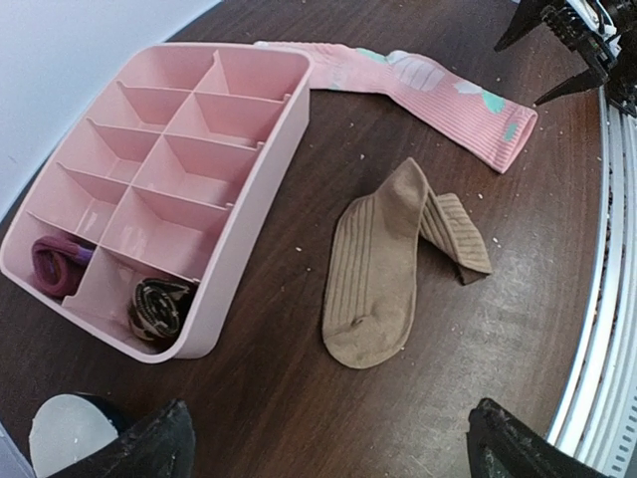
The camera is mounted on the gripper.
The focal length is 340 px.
Prompt: Suppose the pink sock located at (483, 121) is centered in the frame; which way should the camera turn to center the magenta roll located at (61, 261) instead, left or right?
Response: left

Prompt: Suppose something hits the pink sock located at (483, 121) on the side next to the magenta roll located at (61, 261). Does the pink sock located at (483, 121) move right or left in the image?
Response: right

Prompt: If you rotated this photo by 180 degrees, would the magenta roll located at (61, 261) be the lower of the two, compared with the pink sock located at (483, 121)?
Response: no

Prompt: If a level laser beam moves downward across the image from its top, which of the pink sock located at (483, 121) or the magenta roll located at (61, 261) does it cross first?
Response: the pink sock

